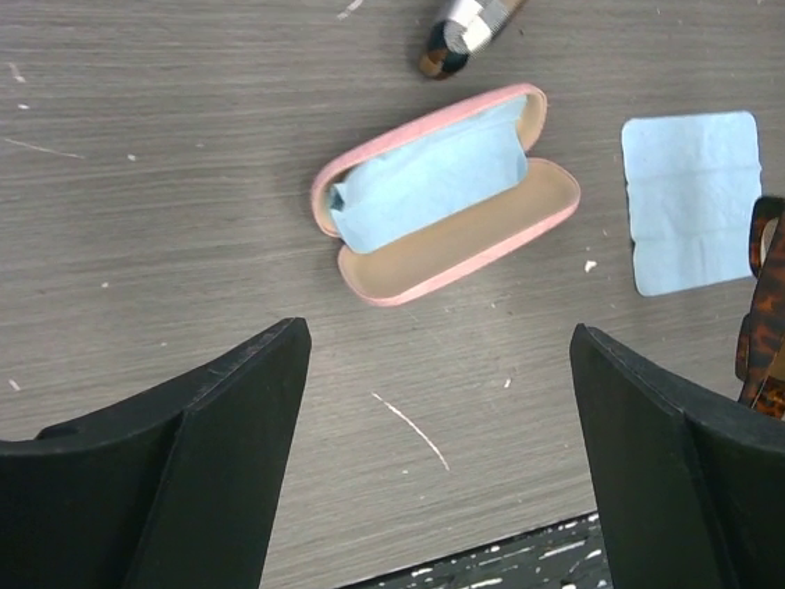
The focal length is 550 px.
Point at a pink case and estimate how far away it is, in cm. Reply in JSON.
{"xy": [419, 263], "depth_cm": 32.6}
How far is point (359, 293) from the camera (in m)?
0.309
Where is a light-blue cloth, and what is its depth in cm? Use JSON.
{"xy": [691, 166], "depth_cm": 43.3}
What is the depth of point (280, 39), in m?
0.327
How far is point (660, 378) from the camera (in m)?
0.101
